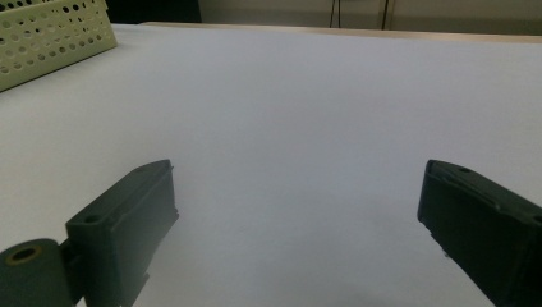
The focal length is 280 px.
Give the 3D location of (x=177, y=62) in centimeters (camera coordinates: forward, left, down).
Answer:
(37.7, 12.7, -12.4)

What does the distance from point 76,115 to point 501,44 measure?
0.481 metres

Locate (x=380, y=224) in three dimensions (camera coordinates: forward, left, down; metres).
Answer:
(0.152, -0.060, 0.039)

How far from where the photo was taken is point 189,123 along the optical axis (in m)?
0.252

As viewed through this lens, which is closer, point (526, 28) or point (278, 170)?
point (278, 170)

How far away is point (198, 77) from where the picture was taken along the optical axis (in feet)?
1.080

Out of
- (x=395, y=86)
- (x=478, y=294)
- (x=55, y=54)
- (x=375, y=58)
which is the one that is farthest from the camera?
(x=55, y=54)

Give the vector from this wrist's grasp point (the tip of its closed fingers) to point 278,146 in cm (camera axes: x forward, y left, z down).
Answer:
(10.2, 0.3, -1.2)

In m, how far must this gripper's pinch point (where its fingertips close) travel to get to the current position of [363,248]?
0.065

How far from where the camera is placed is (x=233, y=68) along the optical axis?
0.342m

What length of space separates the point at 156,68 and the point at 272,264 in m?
0.321

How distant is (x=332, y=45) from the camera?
1.221 feet

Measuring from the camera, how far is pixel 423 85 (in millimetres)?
268

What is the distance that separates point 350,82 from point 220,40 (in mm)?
244

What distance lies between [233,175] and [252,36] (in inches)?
12.28

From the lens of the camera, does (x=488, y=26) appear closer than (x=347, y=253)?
No

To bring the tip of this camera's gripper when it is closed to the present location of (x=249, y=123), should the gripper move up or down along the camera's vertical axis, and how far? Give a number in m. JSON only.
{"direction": "up", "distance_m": 0.032}

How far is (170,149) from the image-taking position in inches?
8.83

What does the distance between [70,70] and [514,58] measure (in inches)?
21.85

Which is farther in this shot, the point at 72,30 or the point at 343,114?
the point at 72,30

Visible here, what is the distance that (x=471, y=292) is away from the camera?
0.397ft

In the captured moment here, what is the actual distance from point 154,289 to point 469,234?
0.134 metres

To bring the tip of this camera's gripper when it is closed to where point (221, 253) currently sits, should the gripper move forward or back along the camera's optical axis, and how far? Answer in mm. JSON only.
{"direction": "forward", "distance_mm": 35}

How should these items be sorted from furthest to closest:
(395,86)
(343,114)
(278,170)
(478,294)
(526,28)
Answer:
(526,28) → (395,86) → (343,114) → (278,170) → (478,294)

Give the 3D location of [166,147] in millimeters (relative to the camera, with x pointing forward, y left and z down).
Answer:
(226, 84, -4)

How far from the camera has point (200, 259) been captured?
146 millimetres

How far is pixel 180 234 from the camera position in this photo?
159mm
